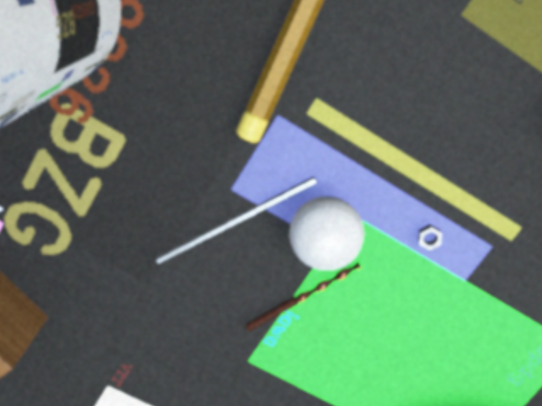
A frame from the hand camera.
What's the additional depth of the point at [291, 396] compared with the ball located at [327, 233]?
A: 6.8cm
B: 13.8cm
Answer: A
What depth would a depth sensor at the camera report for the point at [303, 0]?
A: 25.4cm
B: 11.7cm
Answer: A
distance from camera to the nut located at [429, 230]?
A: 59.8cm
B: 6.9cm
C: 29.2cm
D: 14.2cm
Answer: C
